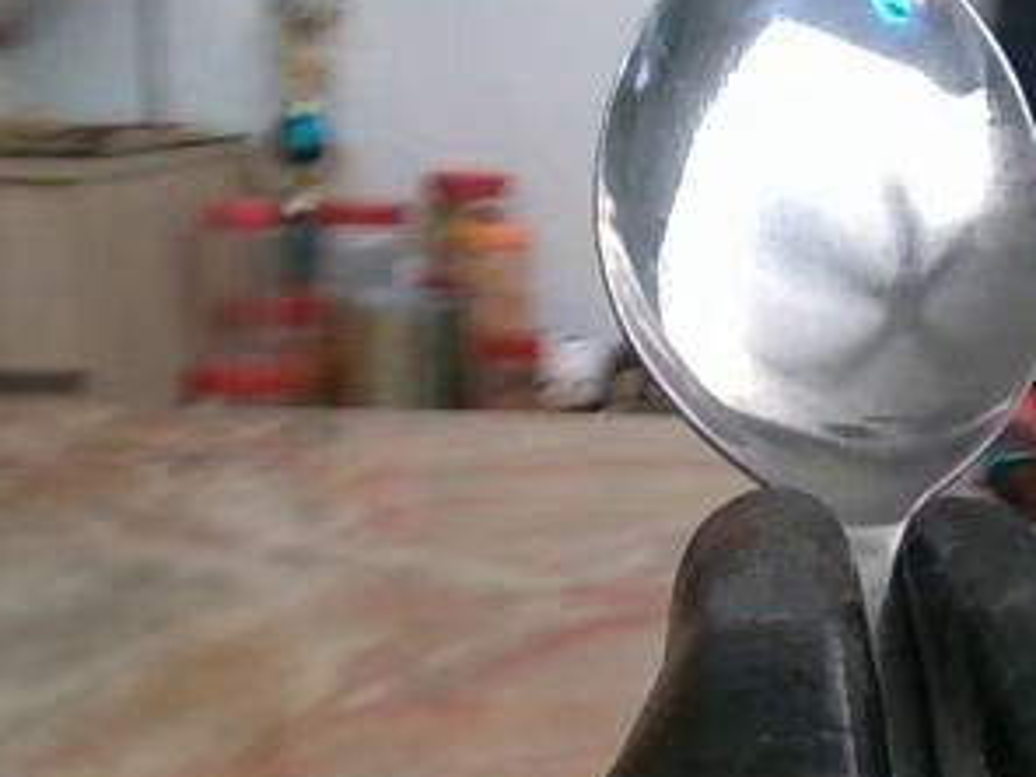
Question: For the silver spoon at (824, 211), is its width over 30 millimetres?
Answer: yes

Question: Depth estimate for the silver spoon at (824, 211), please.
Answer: Seen from the camera, the silver spoon at (824, 211) lies at a depth of 12.2 centimetres.

